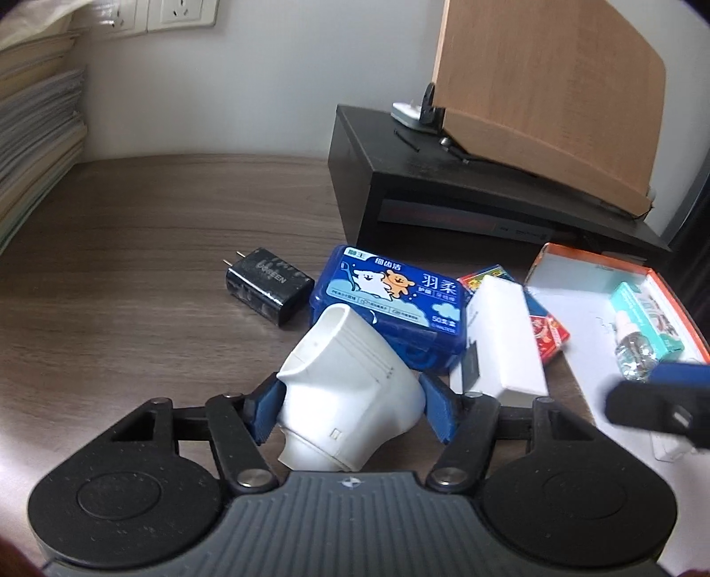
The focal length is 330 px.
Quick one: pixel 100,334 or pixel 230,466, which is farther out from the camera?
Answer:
Pixel 100,334 is farther.
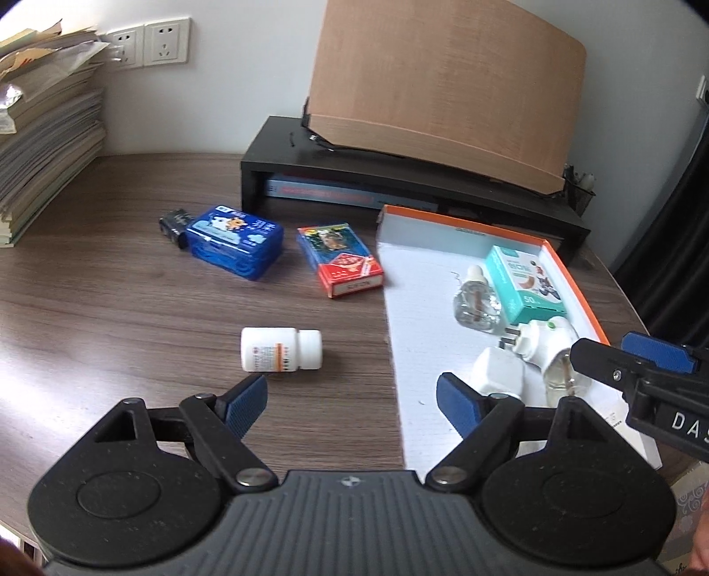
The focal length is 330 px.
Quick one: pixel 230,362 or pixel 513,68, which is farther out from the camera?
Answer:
Pixel 513,68 is farther.
